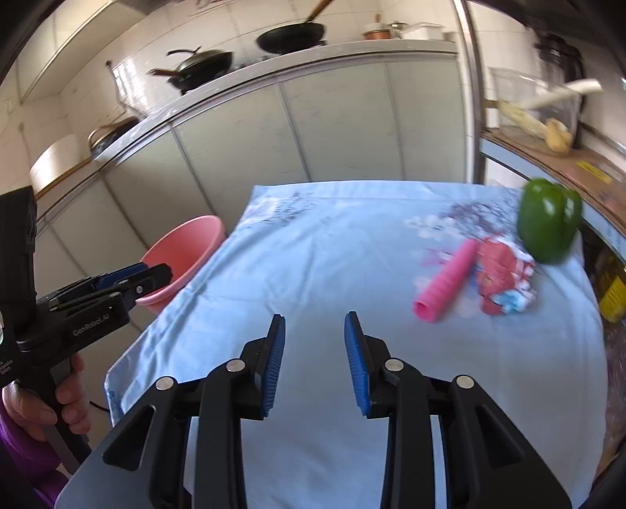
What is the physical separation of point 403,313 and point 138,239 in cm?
106.2

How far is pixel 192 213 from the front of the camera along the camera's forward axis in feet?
2.83

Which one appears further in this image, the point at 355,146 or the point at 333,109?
the point at 355,146

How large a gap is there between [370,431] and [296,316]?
13.1cm

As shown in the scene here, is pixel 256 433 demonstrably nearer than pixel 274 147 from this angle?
Yes

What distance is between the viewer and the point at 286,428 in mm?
151

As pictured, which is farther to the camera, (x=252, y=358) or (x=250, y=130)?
(x=250, y=130)

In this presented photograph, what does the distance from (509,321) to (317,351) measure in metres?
0.18

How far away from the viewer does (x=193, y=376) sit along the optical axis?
202 millimetres

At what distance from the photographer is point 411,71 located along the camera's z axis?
2.160ft

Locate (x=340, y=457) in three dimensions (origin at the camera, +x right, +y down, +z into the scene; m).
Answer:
(0.019, 0.140, 0.125)

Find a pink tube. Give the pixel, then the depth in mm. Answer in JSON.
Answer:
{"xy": [446, 285], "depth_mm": 187}

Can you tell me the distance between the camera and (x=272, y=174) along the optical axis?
844 millimetres

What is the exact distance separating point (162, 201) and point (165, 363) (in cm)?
79.6

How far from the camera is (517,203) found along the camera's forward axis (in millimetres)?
234

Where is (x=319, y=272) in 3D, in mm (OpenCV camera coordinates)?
(6, 16, 268)

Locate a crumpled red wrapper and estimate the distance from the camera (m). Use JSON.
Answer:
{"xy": [504, 278], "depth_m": 0.149}

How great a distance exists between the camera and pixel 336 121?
76.0 centimetres

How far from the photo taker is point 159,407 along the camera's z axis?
0.168 feet

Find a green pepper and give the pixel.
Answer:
(548,223)

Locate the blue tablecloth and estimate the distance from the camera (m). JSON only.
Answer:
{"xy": [333, 250], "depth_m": 0.287}
